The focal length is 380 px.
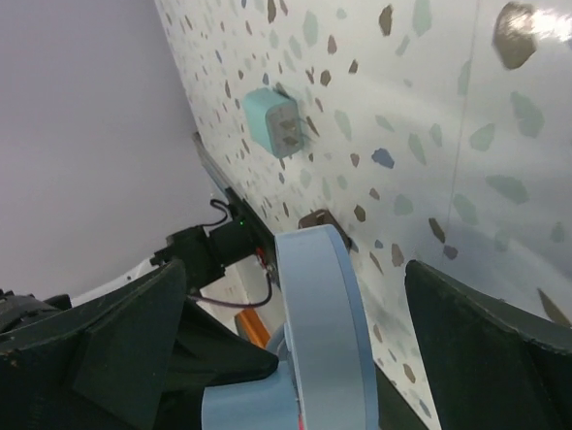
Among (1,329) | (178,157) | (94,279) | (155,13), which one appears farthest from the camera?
(94,279)

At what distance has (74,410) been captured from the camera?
76 millimetres

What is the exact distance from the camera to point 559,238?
12.7 centimetres

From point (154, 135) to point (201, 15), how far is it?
1.289ft

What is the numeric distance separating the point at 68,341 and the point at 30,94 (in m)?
0.699

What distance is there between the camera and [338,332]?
0.134 meters

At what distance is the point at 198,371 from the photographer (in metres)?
0.181

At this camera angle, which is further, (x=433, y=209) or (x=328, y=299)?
(x=433, y=209)

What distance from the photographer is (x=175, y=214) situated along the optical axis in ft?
2.828

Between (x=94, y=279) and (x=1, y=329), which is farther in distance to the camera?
(x=94, y=279)

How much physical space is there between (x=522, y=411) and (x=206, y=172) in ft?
2.510

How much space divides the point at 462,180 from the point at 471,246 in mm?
33

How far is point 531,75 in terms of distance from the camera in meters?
0.114

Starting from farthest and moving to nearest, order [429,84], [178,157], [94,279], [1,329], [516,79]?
[94,279] > [178,157] > [1,329] > [429,84] > [516,79]

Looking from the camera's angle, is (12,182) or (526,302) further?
(12,182)

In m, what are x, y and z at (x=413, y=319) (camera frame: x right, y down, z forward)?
(0.047, 0.038, 0.137)

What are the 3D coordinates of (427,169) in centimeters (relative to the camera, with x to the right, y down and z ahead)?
(6.6, -2.1, 17.6)

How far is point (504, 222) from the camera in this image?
0.483ft

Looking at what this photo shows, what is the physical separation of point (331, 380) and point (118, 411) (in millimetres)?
70

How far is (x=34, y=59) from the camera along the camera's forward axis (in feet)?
1.984

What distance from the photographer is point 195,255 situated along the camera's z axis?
1.774 feet

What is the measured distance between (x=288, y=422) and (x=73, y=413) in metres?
0.114

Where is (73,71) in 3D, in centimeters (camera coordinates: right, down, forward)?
(-34.9, -23.5, 63.5)
